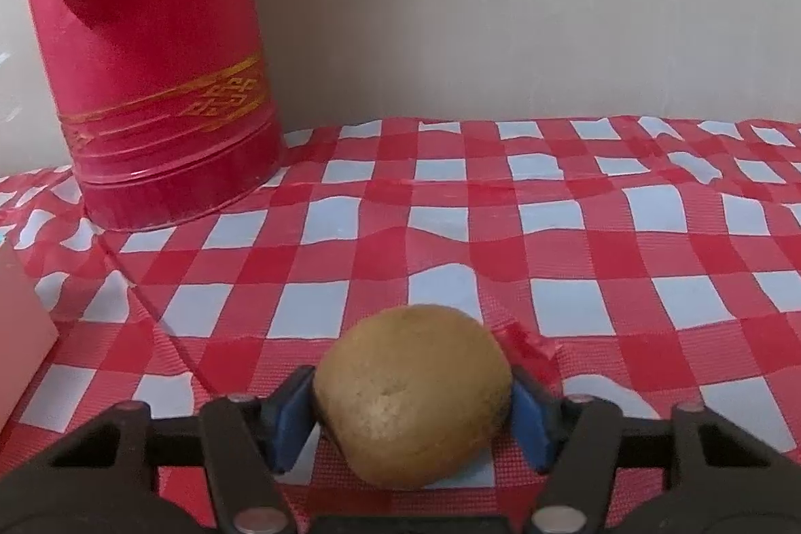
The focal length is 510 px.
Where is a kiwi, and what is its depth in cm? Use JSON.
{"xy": [415, 388], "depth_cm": 12.3}
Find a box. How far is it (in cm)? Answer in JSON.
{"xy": [0, 346], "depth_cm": 15.7}
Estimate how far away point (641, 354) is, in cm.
17.2
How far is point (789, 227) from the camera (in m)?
0.224
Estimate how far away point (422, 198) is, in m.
0.272
